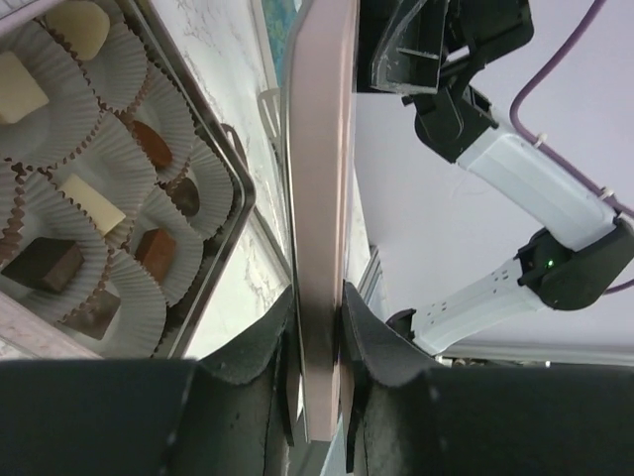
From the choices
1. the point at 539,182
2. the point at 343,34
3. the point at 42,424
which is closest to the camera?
the point at 42,424

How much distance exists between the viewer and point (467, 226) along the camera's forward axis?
33.39 inches

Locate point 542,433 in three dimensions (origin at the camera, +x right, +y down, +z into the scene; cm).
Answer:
(1.7, 1.5, 3.0)

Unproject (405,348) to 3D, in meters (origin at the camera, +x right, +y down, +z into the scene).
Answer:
(0.018, 0.023, 0.082)

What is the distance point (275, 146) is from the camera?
49.1cm

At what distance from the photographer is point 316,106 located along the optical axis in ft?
0.26

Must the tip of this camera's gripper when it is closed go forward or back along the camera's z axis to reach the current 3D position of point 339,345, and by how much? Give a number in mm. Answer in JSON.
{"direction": "back", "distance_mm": 32}

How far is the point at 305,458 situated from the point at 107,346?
372mm

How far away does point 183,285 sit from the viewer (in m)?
0.28

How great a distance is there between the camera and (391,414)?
0.154 feet

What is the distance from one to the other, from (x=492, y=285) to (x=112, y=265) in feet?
1.52

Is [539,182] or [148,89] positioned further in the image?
[539,182]

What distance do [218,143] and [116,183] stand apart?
0.276ft

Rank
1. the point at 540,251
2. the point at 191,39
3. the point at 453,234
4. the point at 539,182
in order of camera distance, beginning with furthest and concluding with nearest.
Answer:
the point at 453,234
the point at 540,251
the point at 539,182
the point at 191,39

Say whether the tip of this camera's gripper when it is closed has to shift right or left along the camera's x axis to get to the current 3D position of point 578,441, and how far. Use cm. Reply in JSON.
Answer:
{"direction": "right", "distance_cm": 2.2}

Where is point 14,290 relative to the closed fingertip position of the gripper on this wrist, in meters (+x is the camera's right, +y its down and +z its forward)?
(-0.146, 0.006, 0.035)

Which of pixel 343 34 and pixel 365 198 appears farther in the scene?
pixel 365 198

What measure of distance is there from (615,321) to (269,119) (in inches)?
35.03

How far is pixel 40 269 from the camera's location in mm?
192

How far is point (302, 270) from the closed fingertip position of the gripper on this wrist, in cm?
5.0

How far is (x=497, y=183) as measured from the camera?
1.347 feet

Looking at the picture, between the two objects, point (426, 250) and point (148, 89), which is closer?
point (148, 89)

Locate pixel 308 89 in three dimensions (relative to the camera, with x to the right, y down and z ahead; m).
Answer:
(-0.003, -0.030, 0.077)

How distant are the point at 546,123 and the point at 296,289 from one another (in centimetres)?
75.3

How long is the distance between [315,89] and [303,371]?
8.4 centimetres

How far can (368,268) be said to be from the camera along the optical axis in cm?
85.7

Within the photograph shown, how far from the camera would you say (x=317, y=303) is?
0.11m
